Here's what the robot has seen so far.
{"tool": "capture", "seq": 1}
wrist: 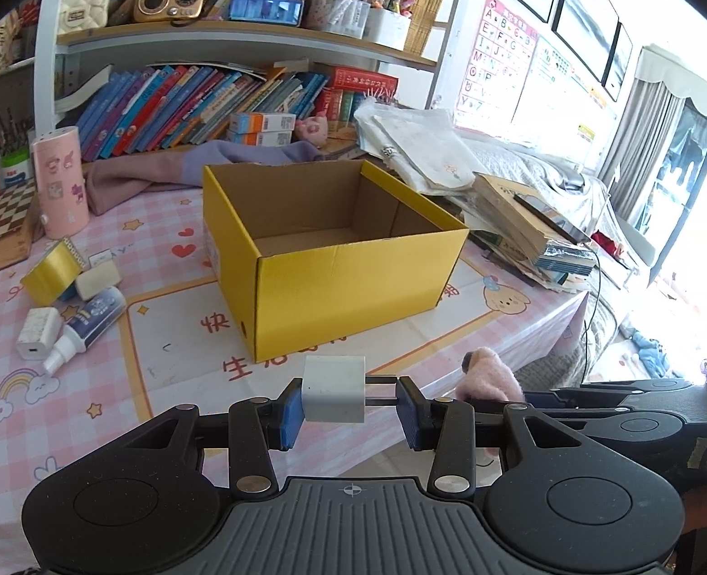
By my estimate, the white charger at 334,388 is 0.13 metres from the camera.
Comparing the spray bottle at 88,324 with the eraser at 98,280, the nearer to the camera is the spray bottle.
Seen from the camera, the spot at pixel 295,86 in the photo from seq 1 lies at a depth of 0.71 metres.
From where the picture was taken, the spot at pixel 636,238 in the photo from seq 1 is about 2.40 metres away.
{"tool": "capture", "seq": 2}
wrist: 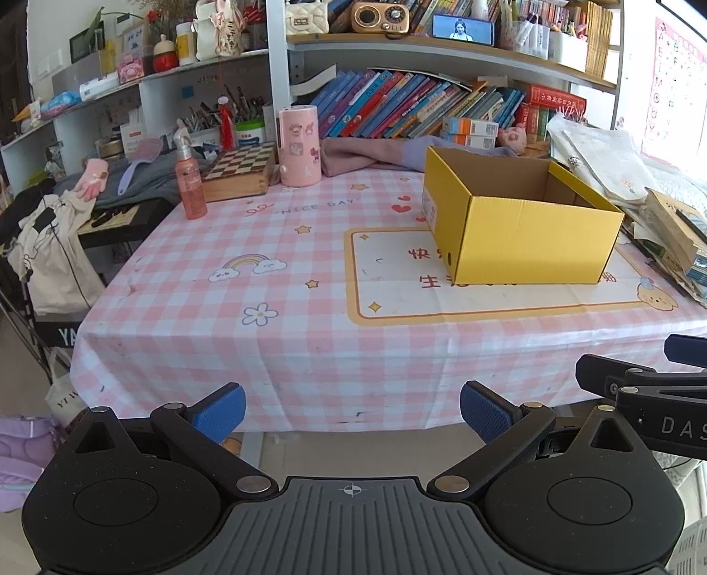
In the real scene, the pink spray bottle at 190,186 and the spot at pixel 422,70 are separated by 0.75 metres, point to point.
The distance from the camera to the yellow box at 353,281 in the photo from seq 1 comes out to 0.30 metres.
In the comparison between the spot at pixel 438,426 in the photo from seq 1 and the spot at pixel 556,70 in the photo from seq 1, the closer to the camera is the spot at pixel 438,426 in the photo from seq 1.
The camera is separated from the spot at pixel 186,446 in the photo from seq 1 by 0.07 metres.
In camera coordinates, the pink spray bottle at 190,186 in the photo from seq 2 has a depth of 0.53 metres.
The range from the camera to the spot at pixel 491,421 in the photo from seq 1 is 0.09 metres.
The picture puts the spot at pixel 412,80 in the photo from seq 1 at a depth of 0.95 metres.
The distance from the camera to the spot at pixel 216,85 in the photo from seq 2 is 0.91 metres.
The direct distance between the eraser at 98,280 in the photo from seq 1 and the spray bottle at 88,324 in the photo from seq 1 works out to 0.06 metres.
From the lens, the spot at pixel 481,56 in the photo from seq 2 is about 0.72 metres away.
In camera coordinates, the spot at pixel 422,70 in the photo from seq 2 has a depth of 0.85 metres.
